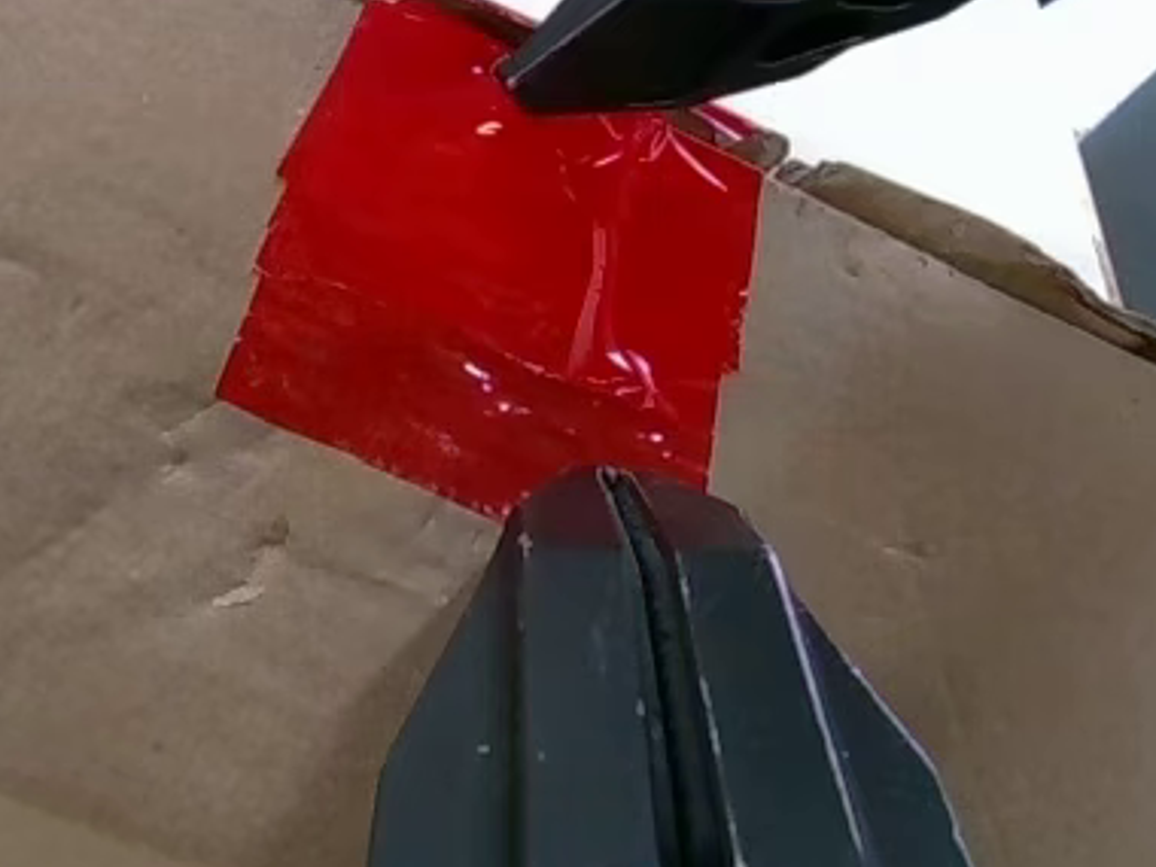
Edge to edge, how wide is the red tape strip at (503, 293)?
The red tape strip at (503, 293): about 4.7cm.
How far away from the viewer does the red tape strip at (503, 293) sit?
Maybe 11.7cm.
Can you tell how far the box at (50, 436) is from the camera?
Close to 9.3cm.
